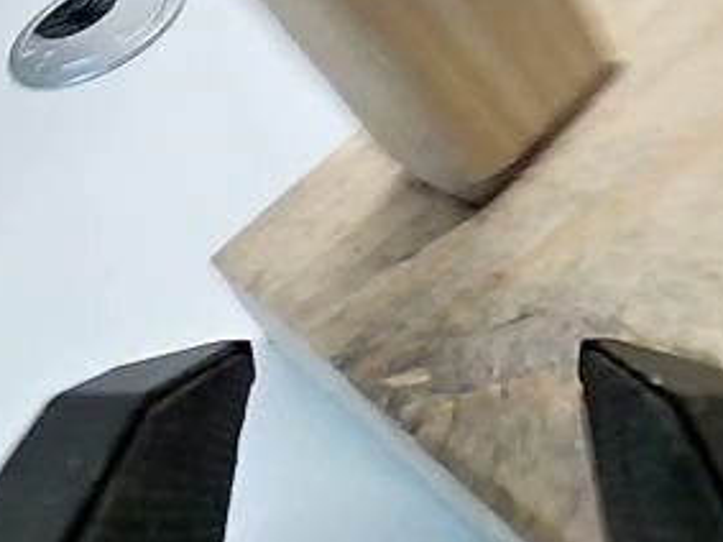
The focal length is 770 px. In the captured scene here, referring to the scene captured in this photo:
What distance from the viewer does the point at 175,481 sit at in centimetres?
7.6

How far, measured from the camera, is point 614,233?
0.119 meters

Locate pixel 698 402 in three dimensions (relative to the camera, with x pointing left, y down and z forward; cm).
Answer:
(-3.1, 1.2, 7.0)

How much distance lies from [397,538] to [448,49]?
0.262 ft

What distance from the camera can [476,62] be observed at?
0.125 m

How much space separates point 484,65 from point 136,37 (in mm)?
179

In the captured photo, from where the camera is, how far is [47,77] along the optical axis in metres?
0.274

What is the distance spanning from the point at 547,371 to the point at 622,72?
63 millimetres

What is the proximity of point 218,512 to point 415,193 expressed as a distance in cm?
7.1

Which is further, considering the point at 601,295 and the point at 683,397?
the point at 601,295

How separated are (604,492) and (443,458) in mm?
27

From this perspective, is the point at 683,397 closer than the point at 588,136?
Yes

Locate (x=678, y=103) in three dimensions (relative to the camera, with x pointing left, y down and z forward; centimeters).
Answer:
(-5.4, -2.8, 13.1)

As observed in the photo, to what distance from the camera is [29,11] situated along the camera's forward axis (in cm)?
31.1

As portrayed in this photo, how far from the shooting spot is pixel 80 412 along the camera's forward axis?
0.240 ft

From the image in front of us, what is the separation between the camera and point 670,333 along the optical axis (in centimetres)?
10.5

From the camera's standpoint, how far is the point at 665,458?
69 mm

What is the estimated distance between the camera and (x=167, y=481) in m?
0.075

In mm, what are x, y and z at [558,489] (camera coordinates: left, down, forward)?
(-26, 28, 98)
